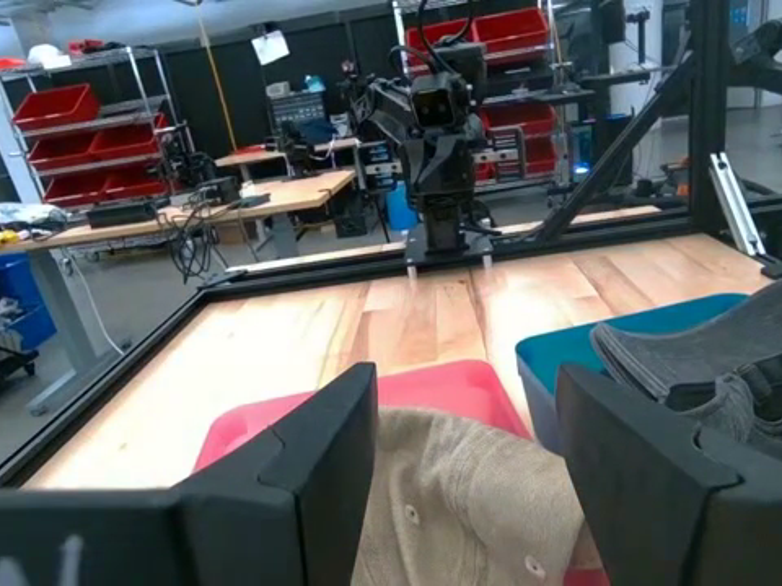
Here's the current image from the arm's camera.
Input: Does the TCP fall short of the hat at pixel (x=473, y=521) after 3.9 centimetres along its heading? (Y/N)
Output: Y
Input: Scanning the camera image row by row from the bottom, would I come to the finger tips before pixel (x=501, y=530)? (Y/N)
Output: N
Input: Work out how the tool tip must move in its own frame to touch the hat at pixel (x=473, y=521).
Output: 1.0 centimetres to the right, 9.7 centimetres down and 6.7 centimetres forward
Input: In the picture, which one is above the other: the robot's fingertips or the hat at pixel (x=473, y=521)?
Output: the robot's fingertips
